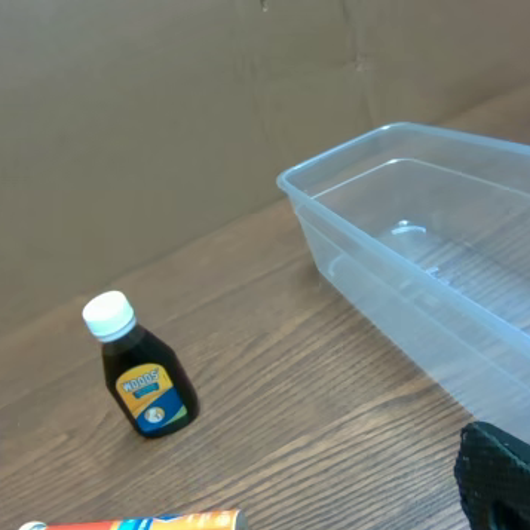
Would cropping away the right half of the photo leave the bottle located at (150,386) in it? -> Yes.
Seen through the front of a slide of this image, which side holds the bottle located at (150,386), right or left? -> Left.
